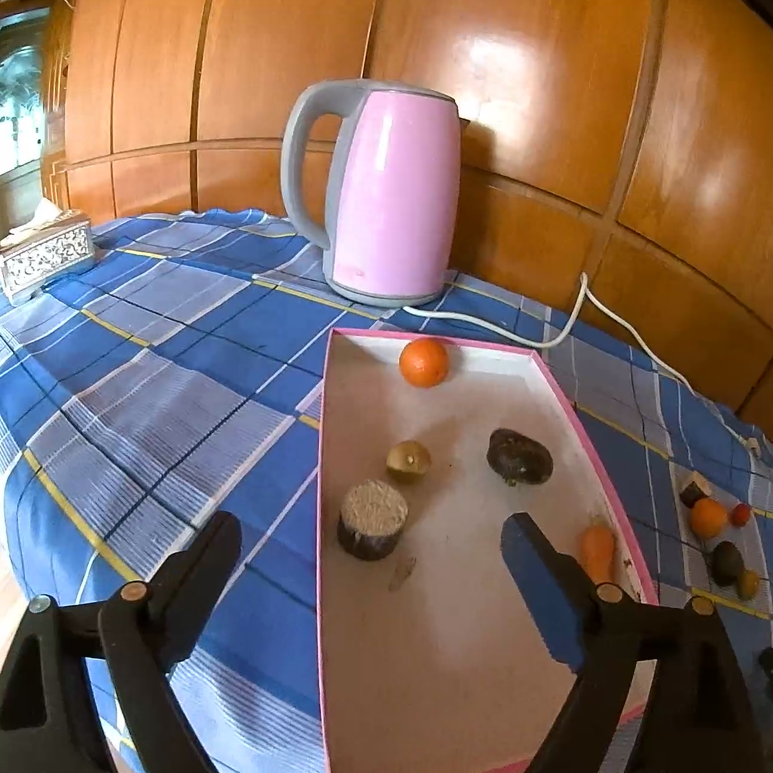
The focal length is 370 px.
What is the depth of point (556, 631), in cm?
6.6
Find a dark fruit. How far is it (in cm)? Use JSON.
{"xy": [520, 457], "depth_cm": 21.5}
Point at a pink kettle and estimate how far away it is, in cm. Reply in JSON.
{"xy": [391, 193], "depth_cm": 30.9}
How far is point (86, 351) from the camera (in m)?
0.29
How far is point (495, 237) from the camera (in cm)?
46.5
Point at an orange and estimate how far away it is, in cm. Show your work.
Position in the image: (422, 364)
Opposite edges: (398, 361), (450, 365)
Size in pixels = sqrt((450 - 398)^2 + (365 - 361)^2) = 52 px
Actual size ≈ 4.1 cm
Distance from the camera = focal length * actual size / size in pixels = 370 * 4.1 / 52 = 29.2 cm
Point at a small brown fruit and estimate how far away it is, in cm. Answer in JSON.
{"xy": [408, 461], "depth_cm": 21.1}
